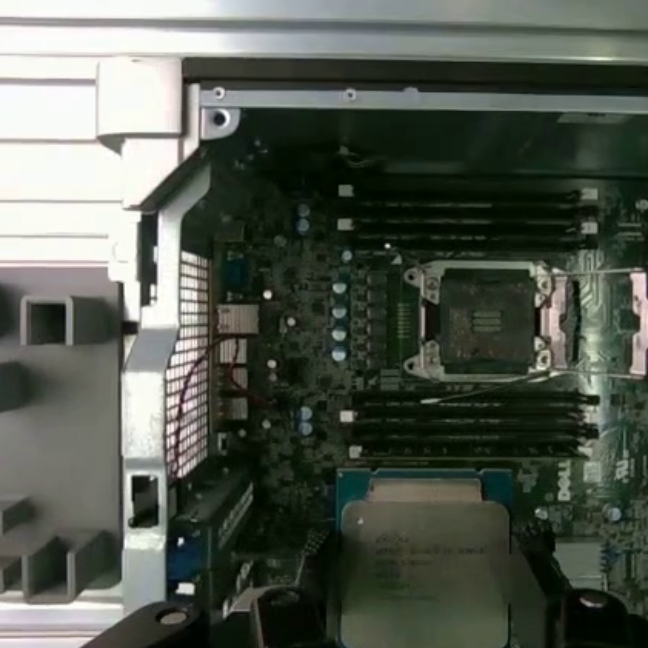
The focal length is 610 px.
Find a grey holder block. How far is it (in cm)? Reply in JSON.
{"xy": [71, 322], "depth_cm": 35.2}
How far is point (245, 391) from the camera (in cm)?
36.6
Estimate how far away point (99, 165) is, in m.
0.395
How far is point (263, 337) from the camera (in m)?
0.378
